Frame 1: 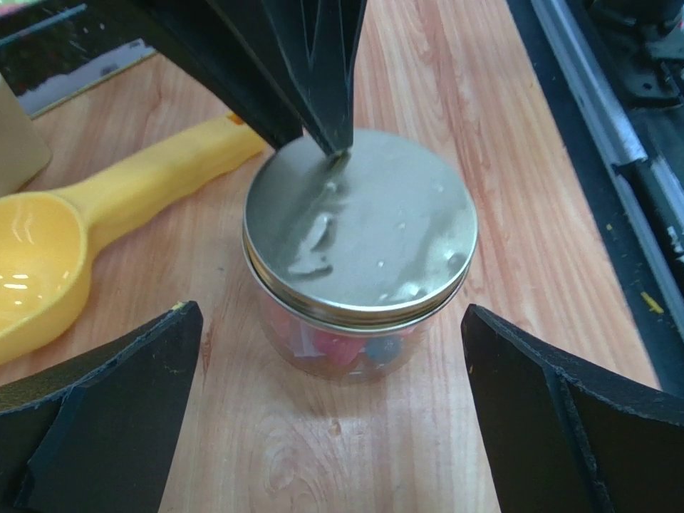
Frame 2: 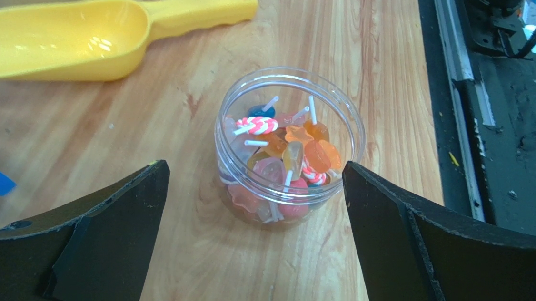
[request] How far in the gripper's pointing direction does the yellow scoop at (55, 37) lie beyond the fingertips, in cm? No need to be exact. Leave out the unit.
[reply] 10
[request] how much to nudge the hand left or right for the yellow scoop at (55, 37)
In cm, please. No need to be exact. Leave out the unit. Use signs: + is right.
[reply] -14
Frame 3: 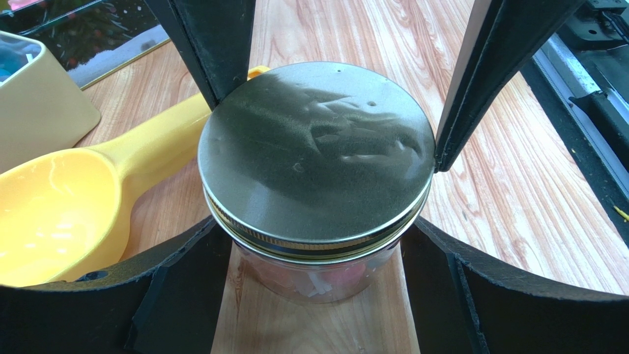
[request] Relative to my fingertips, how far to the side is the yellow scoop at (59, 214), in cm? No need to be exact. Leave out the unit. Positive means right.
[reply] -12
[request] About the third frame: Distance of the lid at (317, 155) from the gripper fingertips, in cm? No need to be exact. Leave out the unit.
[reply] 5
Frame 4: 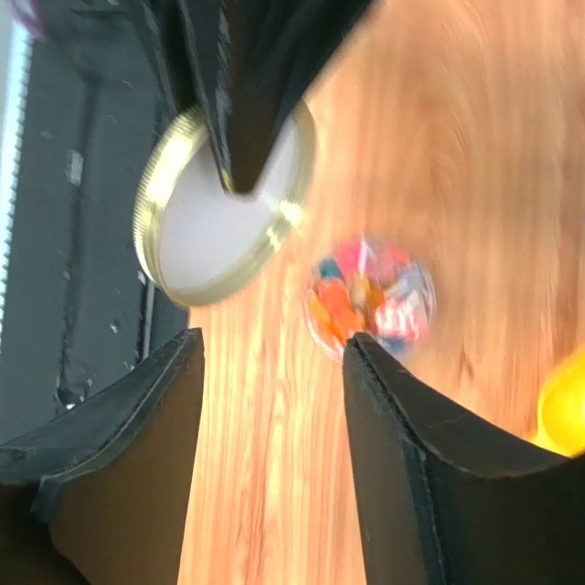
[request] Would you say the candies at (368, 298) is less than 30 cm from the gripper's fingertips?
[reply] Yes
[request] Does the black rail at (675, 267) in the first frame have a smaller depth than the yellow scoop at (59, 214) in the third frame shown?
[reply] No
